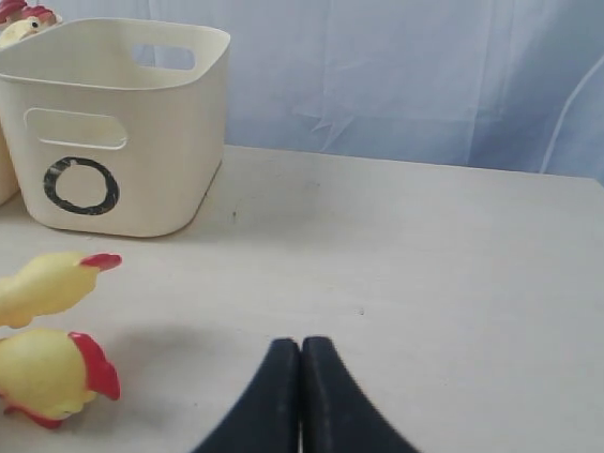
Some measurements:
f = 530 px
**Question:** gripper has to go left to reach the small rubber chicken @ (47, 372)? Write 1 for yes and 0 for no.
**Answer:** 1

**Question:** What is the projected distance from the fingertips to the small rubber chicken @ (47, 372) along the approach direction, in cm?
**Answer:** 15.1 cm.

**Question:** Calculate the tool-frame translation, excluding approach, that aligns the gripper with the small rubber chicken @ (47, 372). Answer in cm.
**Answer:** Left by 13.9 cm and down by 10.3 cm.

